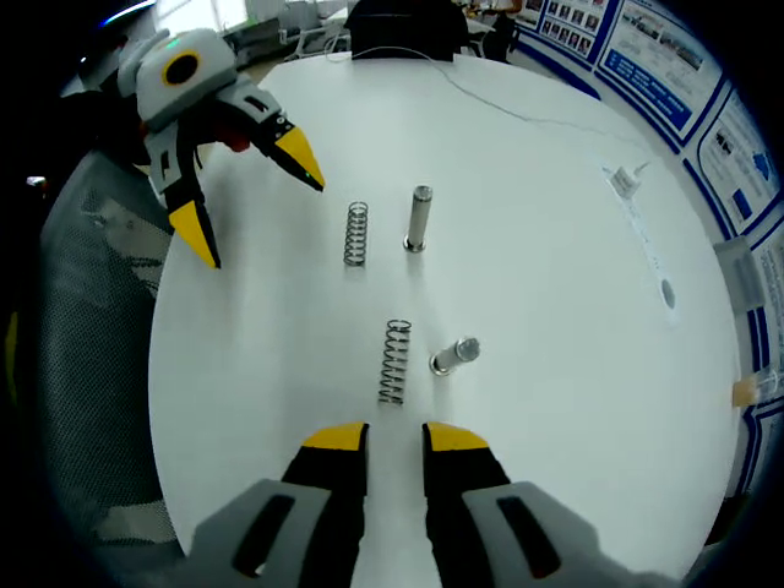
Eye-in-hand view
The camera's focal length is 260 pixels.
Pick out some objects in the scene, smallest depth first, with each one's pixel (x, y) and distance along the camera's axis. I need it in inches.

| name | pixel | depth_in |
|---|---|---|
| silver metal pin | [466, 349] | 4.3 |
| metal spring | [395, 363] | 6.4 |
| silver metal pin | [414, 241] | 7.2 |
| metal spring | [358, 212] | 8.0 |

